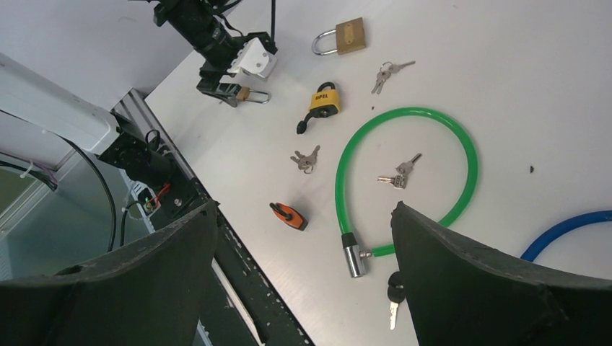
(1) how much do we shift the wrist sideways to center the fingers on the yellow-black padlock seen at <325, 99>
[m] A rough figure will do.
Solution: That's 0.03 m right.
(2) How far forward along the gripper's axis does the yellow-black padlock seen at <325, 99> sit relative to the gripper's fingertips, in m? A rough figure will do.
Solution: I'd say 0.33 m.
